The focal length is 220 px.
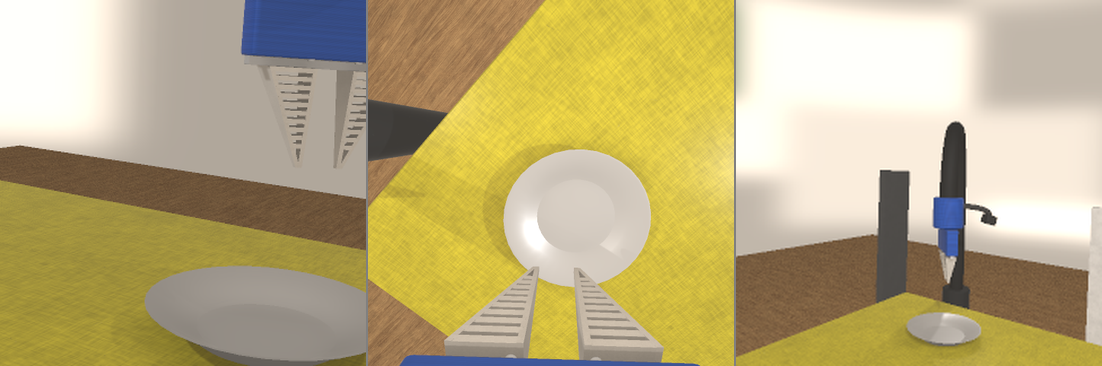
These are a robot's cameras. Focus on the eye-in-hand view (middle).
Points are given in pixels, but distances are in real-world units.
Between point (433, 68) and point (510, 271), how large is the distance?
42.12 inches

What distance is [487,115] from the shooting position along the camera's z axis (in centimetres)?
25.7

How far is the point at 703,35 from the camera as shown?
0.230m

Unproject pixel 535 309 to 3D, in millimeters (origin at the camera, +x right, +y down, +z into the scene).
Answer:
(-23, 188, 318)

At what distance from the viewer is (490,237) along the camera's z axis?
0.293 m

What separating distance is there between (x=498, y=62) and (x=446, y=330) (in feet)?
1.247

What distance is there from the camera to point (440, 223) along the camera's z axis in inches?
11.44

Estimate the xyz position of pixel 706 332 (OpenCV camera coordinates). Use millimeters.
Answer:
(239, 228, 320)

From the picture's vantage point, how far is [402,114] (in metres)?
0.351

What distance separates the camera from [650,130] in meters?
0.255

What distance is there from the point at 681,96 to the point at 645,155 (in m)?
0.078

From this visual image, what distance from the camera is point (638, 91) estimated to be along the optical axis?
9.66 inches

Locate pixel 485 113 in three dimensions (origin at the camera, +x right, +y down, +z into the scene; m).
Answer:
(-0.076, -0.081, 0.257)

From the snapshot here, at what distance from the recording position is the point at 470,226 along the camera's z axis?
290mm

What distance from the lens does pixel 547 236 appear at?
0.286m

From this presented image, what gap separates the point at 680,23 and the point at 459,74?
1.015 metres
